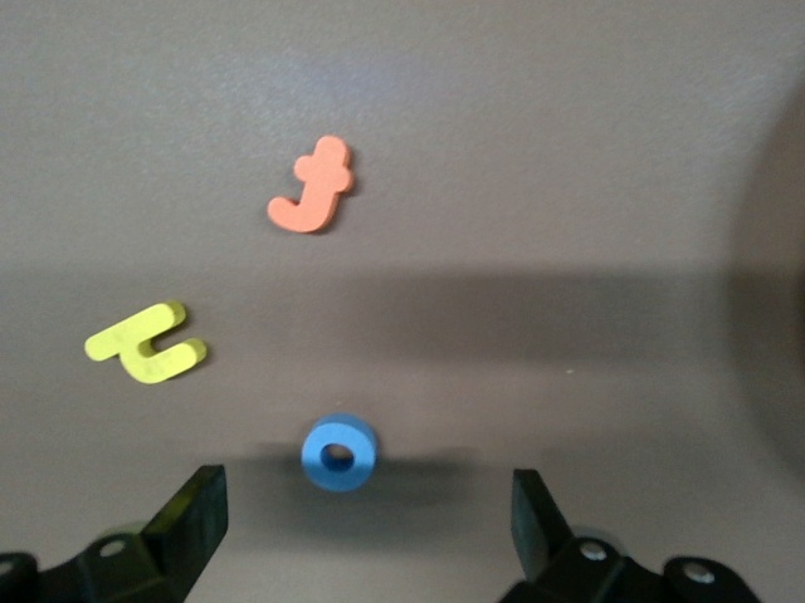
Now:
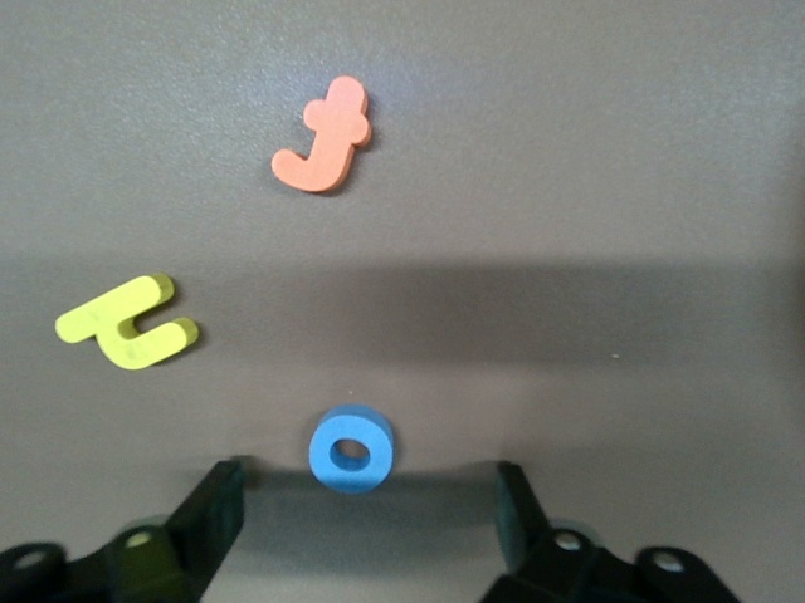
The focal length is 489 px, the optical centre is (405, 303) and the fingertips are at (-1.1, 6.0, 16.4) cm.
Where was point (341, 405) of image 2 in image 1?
[329, 414]
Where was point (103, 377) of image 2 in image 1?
[125, 390]
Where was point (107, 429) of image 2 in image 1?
[127, 434]
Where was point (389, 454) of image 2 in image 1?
[372, 457]
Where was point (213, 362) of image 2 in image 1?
[219, 376]
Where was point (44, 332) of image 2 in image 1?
[74, 351]
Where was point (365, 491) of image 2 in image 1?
[352, 488]
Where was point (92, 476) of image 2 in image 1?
[114, 475]
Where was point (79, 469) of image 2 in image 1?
[103, 469]
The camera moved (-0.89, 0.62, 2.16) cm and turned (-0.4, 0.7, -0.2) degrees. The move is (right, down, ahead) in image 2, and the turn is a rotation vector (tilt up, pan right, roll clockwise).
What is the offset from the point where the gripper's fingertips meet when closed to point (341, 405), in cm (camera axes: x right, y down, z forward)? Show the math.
Match in image 1: (329, 414)
Lens distortion: small
Corrected for the turn = (329, 414) rotated by (0.4, -0.7, 0.2) degrees = (323, 410)
Shift in x = 323 - 341 = -18 px
Pixels from centre = 323 - 405 = -82 px
Depth = (focal length · move right - pixels from centre · move ahead) / shift = (489 · (-0.89) - (-82) · 2.16) / (-18) = (-435.21 - (-177.12)) / (-18) = -258.09 / (-18) = 14.3 cm
Right of the camera = (x - centre x) · depth / focal length = (341 - 405) · 14.3 / 489 = -1.9 cm
Down from the camera = (y - centre y) · depth / focal length = (405 - 303) · 14.3 / 489 = 3.0 cm
From the fingertips = (right, down, depth) - fingertips = (-1.9, 3.0, 14.3) - (-1.1, 6.0, 16.4) = (-0.8, -3.0, -2.1) cm
Between the fingers? no
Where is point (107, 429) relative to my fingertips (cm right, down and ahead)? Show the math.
Match in image 1: (127, 434)
Lens distortion: small
Corrected for the turn = (127, 434) rotated by (0.4, -0.7, 0.2) degrees = (119, 430)
Shift in x = 119 - 107 = 12 px
Pixels from centre = 119 - 405 = -286 px
Depth = (focal length · move right - pixels from centre · move ahead) / shift = (489 · (-0.89) - (-286) · 2.16) / 12 = (-435.21 - (-617.76)) / 12 = 182.55 / 12 = 15.2 cm
Right of the camera ≈ -9.4 cm
Down from the camera ≈ 4.0 cm
From the fingertips = (right, down, depth) - fingertips = (-9.4, 4.0, 15.2) - (-1.1, 6.0, 16.4) = (-8.3, -2.0, -1.2) cm
Between the fingers? no
